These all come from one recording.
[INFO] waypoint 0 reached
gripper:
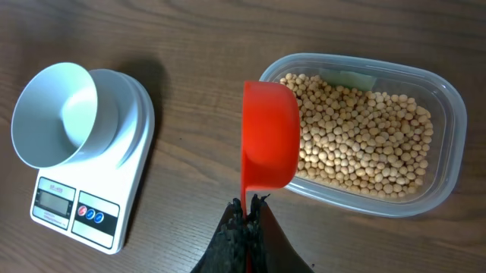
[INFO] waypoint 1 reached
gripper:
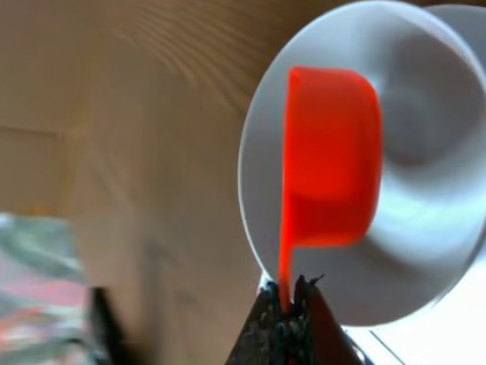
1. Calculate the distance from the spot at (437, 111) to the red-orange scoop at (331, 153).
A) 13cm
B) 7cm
B
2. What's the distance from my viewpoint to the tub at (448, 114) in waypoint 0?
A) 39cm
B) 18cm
B
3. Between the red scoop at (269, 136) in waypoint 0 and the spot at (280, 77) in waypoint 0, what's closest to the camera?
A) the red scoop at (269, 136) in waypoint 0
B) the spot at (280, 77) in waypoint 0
A
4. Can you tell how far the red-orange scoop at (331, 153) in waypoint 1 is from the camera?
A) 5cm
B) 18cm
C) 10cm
C
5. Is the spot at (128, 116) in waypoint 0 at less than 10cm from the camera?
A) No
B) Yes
A
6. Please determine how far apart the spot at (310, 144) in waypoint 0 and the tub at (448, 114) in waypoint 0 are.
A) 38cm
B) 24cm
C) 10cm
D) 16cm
C
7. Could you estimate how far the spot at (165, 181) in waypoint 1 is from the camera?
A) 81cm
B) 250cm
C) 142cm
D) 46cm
D
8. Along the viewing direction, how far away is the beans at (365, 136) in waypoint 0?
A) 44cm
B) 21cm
B
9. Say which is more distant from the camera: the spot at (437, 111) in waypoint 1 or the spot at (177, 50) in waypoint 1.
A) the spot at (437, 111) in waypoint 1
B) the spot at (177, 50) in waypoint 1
B
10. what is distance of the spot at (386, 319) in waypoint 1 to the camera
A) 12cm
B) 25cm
A
